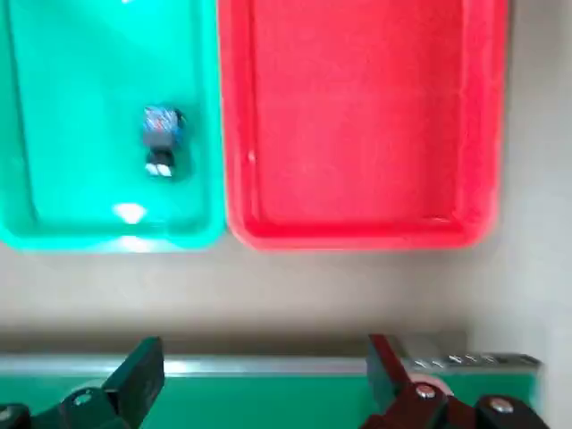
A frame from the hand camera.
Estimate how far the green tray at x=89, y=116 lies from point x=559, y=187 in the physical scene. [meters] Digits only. 0.503
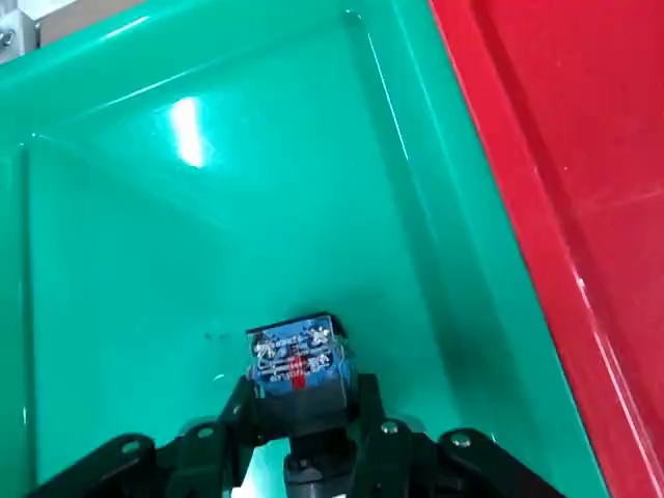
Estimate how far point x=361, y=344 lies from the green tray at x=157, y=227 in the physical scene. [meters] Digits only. 0.121
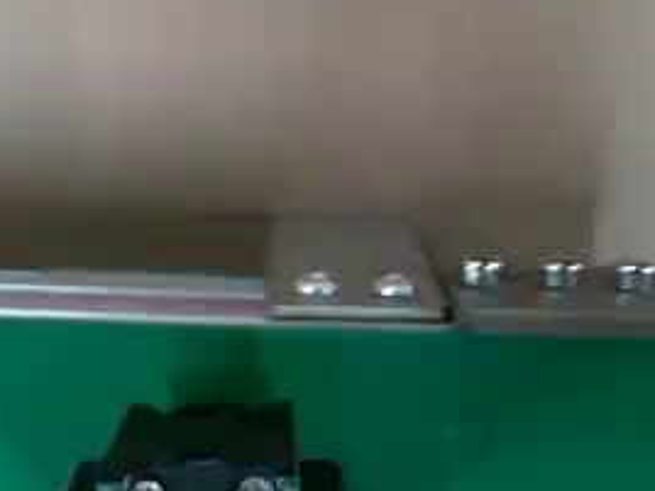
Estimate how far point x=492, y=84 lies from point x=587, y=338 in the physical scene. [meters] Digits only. 0.078
